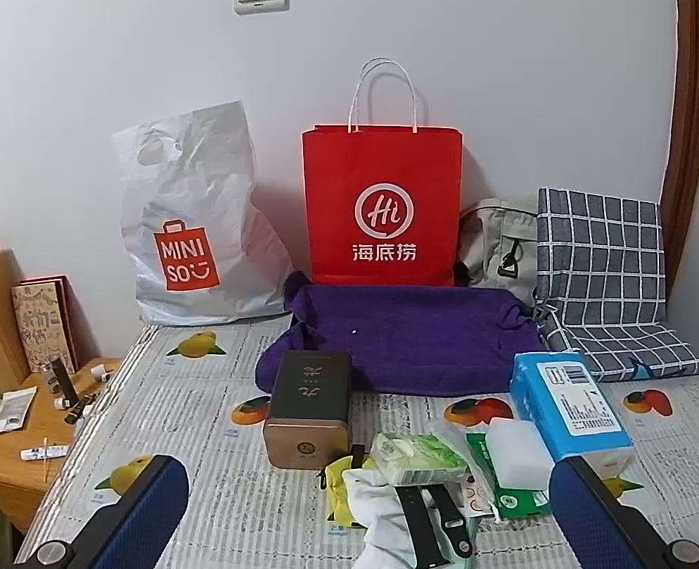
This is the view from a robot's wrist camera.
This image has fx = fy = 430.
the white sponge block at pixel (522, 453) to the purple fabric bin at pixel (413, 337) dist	273mm
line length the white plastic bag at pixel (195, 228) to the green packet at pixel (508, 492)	482mm
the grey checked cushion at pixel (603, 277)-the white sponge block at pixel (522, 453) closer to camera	the white sponge block
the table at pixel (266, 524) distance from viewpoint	344mm
